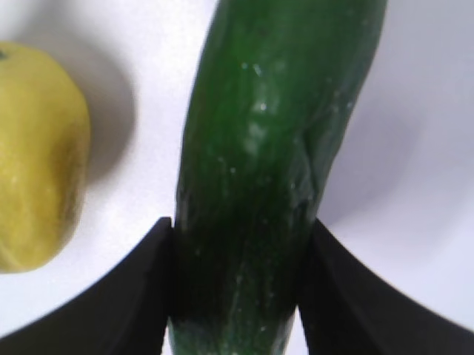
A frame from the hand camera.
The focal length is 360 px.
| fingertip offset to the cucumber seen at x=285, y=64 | Right by 1 cm, up by 6 cm and back by 3 cm |
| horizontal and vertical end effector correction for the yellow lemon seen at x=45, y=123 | Left by 5 cm and up by 5 cm |
